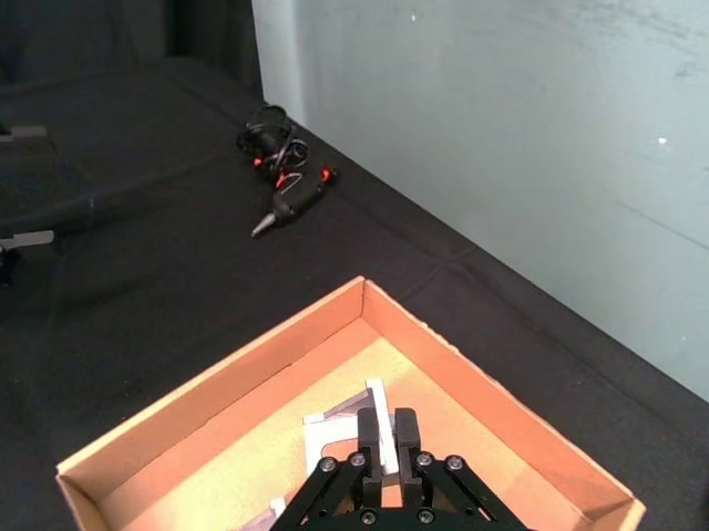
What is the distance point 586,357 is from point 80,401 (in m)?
0.345

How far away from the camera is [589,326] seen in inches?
13.25

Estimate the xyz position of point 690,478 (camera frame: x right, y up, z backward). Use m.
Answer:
(0.203, -0.128, -0.260)

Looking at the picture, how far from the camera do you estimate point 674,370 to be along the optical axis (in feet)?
1.958

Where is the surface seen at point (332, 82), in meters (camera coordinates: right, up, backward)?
(-0.044, 0.389, -0.916)

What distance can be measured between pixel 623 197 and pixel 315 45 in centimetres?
67.2

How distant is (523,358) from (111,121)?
526 mm

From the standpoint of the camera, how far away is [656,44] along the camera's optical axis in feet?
1.493

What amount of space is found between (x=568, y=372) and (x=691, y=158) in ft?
1.099

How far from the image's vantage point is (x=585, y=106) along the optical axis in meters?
0.535

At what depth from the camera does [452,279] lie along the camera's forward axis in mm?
365

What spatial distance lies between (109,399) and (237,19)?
755 mm

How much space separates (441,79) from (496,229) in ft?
0.857

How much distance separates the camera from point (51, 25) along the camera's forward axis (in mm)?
617

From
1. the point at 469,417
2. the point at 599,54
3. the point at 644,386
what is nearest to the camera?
the point at 469,417

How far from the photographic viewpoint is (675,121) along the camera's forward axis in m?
0.470

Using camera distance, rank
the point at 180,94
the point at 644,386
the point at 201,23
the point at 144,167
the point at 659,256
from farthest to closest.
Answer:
the point at 201,23 > the point at 180,94 > the point at 659,256 > the point at 144,167 > the point at 644,386

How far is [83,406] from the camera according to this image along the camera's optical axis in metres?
0.268

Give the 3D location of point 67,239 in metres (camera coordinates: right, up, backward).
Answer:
(-0.247, 0.023, -0.372)

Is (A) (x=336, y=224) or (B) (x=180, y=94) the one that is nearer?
(A) (x=336, y=224)

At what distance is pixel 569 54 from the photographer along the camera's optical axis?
524 millimetres

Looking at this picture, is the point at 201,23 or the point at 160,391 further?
the point at 201,23
